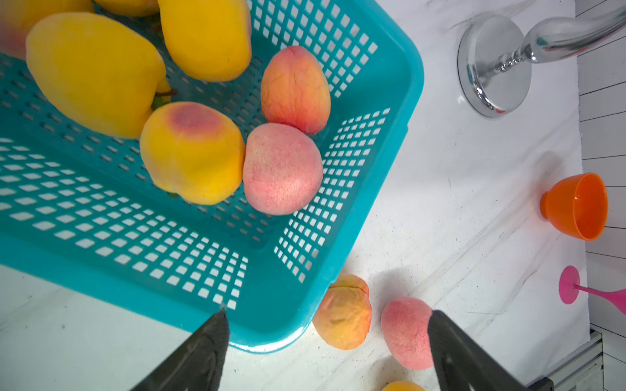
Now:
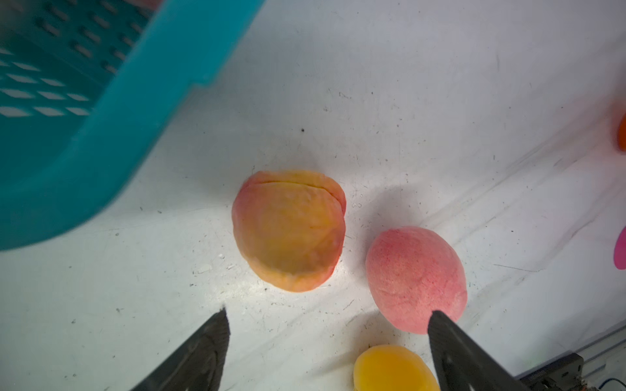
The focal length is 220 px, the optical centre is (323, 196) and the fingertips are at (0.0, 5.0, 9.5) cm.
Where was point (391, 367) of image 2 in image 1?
out of view
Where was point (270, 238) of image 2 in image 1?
[335, 321]
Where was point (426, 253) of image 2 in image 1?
[418, 317]
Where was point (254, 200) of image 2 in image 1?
[326, 301]
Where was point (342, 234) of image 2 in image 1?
[370, 314]
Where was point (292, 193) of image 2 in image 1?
[344, 294]
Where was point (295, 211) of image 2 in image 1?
[347, 305]
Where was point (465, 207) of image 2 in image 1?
[441, 275]
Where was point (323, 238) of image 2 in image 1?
[359, 317]
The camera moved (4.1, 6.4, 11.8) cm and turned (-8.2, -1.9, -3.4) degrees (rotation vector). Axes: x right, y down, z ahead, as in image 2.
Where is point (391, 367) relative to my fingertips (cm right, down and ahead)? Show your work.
Same point in image 1: out of view, so can't triangulate
Depth: about 18.1 cm
Right of the camera: about 5.5 cm
Down from the camera: about 13.2 cm
From the fingertips = (right, down, depth) - fingertips = (5.5, 13.2, 18.1) - (0.0, 5.0, 9.5) = (5.5, 8.2, 8.6) cm
Between the fingers? no
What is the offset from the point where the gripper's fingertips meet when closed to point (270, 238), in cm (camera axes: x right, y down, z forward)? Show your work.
Same point in image 1: (335, 321)
Lens distortion: small
Without the rotation = (335, 321) rotated by (8.2, 1.9, 3.4) degrees = (335, 283)
Parallax in x = 335 - 270 = 65 px
Pixels from centre = 335 - 323 = 12 px
Depth = (focal length * move right - pixels from centre * move ahead) / parallax = (220 * 4.1 - 12 * 11.8) / 65 = (902 - 141.6) / 65 = 760.4 / 65 = 11.7 cm
Right of the camera = (x - centre x) * depth / focal length = (270 - 323) * 11.7 / 220 = -2.8 cm
Down from the camera = (y - centre y) * depth / focal length = (238 - 196) * 11.7 / 220 = 2.2 cm
From the fingertips = (right, down, depth) - fingertips = (-2.8, 2.2, 11.7) - (0.0, 5.0, 9.5) = (-2.8, -2.8, 2.2) cm
Between the fingers? no
